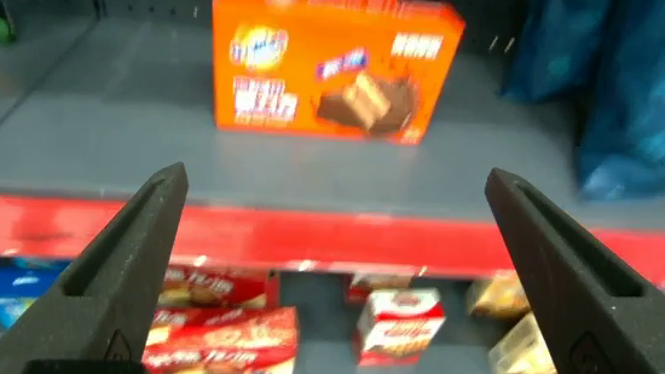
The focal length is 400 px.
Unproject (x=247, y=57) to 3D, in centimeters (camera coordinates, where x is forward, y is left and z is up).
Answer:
(28.8, 6.3, 9.5)

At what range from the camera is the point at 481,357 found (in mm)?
651

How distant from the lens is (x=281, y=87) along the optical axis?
1.004 feet

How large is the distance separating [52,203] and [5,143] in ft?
0.256

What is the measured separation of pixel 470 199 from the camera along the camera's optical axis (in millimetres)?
304

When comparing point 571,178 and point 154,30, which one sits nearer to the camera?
point 571,178

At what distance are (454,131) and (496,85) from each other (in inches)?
5.15

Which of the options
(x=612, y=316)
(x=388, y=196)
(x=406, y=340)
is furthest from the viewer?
(x=406, y=340)

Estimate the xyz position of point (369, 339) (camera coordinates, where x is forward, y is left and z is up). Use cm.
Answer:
(55.6, -5.1, -21.4)

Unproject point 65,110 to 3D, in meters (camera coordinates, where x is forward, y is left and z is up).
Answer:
(0.318, 0.224, 0.064)

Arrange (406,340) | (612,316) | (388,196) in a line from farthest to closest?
1. (406,340)
2. (388,196)
3. (612,316)

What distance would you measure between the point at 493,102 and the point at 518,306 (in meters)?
0.426

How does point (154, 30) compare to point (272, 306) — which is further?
point (272, 306)

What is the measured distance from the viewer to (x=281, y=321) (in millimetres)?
523

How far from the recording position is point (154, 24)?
18.31 inches

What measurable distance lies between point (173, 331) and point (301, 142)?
330mm

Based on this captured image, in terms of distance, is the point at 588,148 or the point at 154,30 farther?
the point at 154,30

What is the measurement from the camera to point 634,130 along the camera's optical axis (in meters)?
0.313

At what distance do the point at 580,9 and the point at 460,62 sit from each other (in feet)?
0.451

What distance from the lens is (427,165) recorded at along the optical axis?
0.328 metres

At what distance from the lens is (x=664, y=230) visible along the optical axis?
0.310 metres

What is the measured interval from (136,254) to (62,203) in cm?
21.9

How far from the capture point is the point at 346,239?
0.283 metres
